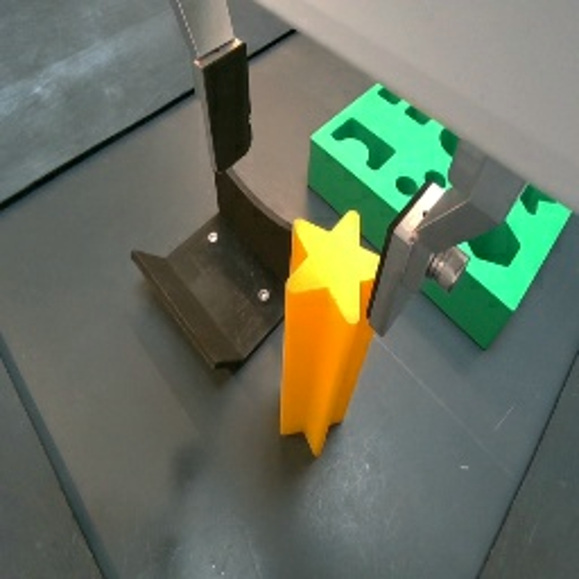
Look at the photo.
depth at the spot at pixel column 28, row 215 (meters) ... 0.38
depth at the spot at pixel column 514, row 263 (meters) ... 0.30
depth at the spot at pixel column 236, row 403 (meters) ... 0.30
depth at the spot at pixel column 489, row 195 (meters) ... 0.09
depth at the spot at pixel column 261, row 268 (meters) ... 0.35
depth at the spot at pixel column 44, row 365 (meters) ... 0.31
